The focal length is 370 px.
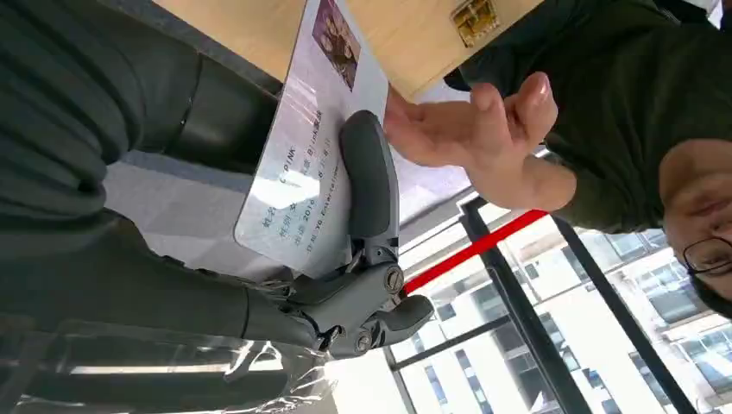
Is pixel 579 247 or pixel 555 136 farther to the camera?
pixel 579 247

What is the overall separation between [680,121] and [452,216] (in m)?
2.503

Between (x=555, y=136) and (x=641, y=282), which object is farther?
(x=641, y=282)

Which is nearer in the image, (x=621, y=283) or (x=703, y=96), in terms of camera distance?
(x=703, y=96)

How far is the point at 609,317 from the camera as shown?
2633 mm

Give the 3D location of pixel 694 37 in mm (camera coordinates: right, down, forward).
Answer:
(569, -300, 643)

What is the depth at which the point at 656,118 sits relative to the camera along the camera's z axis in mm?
629

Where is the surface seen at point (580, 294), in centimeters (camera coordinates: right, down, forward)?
(159.0, 63.2, 275.9)

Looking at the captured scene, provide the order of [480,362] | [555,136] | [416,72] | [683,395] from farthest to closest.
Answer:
[480,362] > [683,395] > [555,136] > [416,72]

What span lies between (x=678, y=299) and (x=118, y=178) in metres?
3.416

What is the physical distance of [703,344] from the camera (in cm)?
236.6

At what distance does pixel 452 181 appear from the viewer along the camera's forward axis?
2.785 meters

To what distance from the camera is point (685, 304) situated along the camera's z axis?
2.513m

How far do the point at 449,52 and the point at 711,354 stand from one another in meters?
2.957

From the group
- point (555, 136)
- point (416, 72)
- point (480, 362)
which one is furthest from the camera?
point (480, 362)

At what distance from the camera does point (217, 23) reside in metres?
0.380

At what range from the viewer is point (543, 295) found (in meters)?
2.899

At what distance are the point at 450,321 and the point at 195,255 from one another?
213.3 centimetres

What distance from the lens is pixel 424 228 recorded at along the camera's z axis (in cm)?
317.5

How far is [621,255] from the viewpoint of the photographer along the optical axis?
2752mm

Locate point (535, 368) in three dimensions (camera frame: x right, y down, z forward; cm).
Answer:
(130.1, 122.7, 285.6)

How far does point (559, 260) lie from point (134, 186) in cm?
286.3

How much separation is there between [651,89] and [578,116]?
0.379 feet
